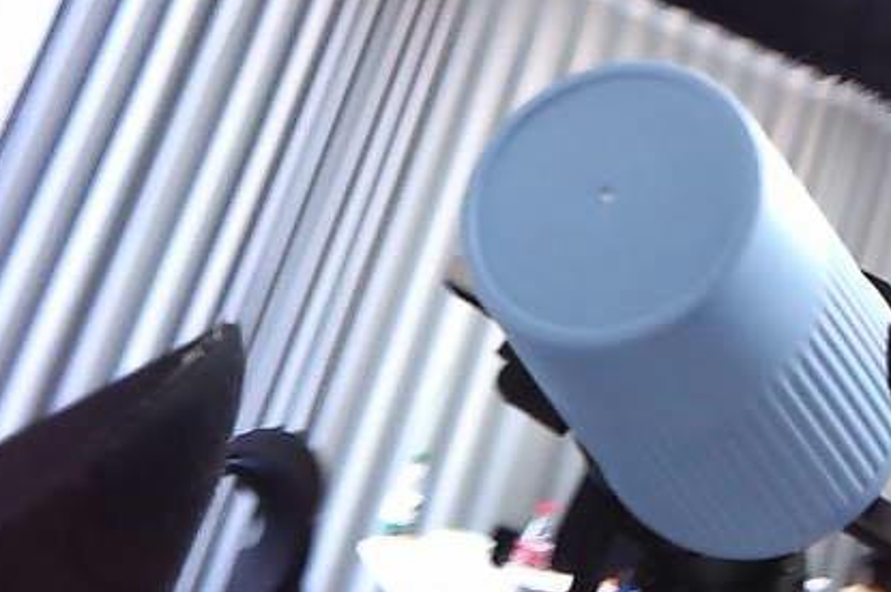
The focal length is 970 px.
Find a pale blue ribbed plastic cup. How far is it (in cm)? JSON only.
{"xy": [660, 269], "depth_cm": 19.9}
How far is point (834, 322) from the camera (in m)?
0.212
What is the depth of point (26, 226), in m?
2.549
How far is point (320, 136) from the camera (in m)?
2.841
